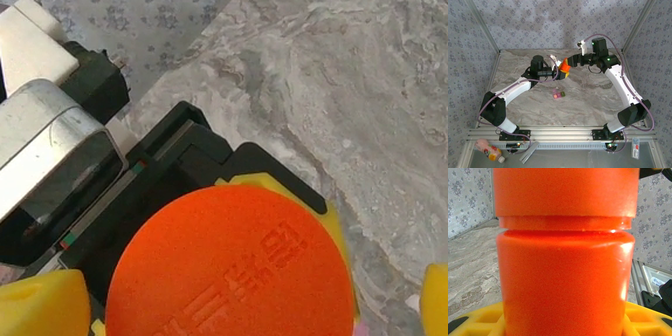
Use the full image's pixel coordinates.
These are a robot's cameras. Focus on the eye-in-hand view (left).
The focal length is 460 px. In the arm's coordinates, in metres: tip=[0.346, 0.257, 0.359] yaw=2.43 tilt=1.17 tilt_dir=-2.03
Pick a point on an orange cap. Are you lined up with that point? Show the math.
Orange cap: pixel (229, 291)
Where the gripper would land if lowered straight down: (254, 288)
Error right in the image ≈ -0.002 m
Error up in the image ≈ -0.002 m
Image right, in the arm's axes = (cos(yaw), sin(yaw)) = (cos(2.43), sin(2.43)) = (-0.757, 0.653)
Image up, in the arm's axes = (-sin(yaw), cos(yaw)) = (-0.653, -0.757)
Move = error right · image right + error up · image up = -0.002 · (-0.757, 0.653) + (-0.002) · (-0.653, -0.757) = (0.003, 0.000) m
New position = tip + move = (0.346, 0.257) + (0.003, 0.000) = (0.349, 0.257) m
Length of the move = √(0.003² + 0.000²) = 0.003 m
Lined up (within 0.02 m)? 0.003 < 0.02, so yes
